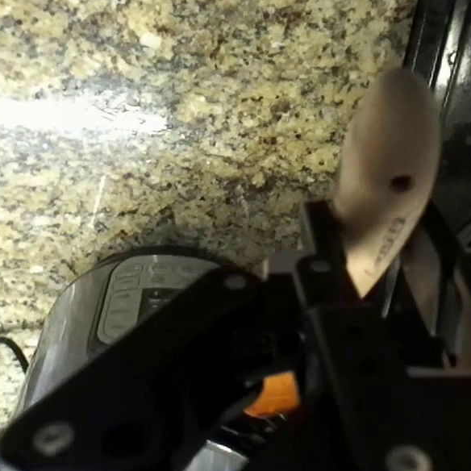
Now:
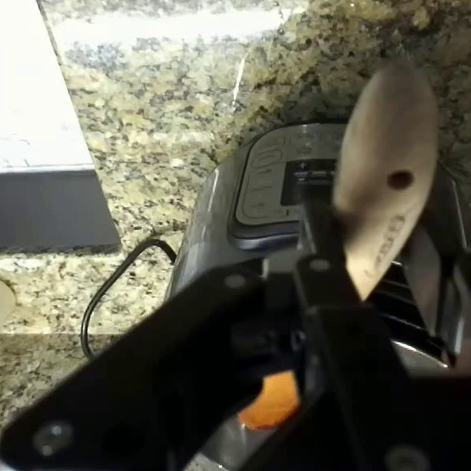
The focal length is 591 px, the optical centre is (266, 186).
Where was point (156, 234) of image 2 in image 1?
[3, 331]
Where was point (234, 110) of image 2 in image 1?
[97, 230]
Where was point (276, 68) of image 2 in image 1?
[139, 201]
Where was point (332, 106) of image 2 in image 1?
[183, 236]
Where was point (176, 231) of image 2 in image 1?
[24, 330]
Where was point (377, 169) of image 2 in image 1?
moved
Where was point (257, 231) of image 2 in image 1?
hidden
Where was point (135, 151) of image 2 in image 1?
out of view
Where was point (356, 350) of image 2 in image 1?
on the gripper
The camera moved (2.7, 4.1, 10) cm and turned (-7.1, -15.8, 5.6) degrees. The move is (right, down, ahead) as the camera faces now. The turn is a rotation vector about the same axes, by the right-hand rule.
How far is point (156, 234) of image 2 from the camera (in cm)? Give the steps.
Match in image 1: (3, 331)
Lens distortion: small
Without the rotation = (3, 331) rotated by (7.1, 15.8, -5.6) degrees = (195, 262)
Shift in x = 195 − 156 = 39 px
Pixels from centre = 195 − 266 = -71 px
Depth = (focal length × move right − pixels from centre × move ahead) ÷ shift = (591 × 2.7 − (-71) × 10) ÷ 39 = (1595.7 − (-710)) ÷ 39 = 2305.7 ÷ 39 = 59.1 cm
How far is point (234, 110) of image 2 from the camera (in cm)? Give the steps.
Match in image 1: (97, 230)
Lens distortion: small
Without the rotation = (97, 230) rotated by (7.1, 15.8, -5.6) degrees = (266, 164)
Shift in y = 164 − 110 = 54 px
Pixels from centre = 164 − 186 = -22 px
Depth = (focal length × move down − pixels from centre × move ahead) ÷ shift = (591 × 4.1 − (-22) × 10) ÷ 54 = (2423.1 − (-220)) ÷ 54 = 2643.1 ÷ 54 = 48.9 cm
